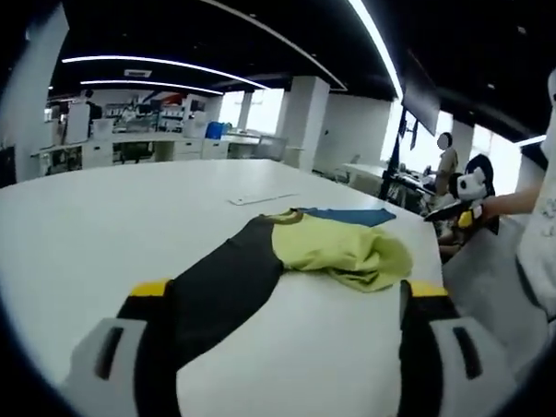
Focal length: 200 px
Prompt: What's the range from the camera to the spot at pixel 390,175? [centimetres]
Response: Approx. 106.3 cm

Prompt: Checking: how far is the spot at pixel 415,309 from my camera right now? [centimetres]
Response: Approx. 6.4 cm

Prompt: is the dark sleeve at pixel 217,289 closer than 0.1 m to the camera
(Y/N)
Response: N

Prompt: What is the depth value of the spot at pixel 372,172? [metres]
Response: Approx. 2.353 m

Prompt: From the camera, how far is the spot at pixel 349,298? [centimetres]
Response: Approx. 27.9 cm

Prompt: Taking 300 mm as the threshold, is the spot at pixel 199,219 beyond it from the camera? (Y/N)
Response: Y

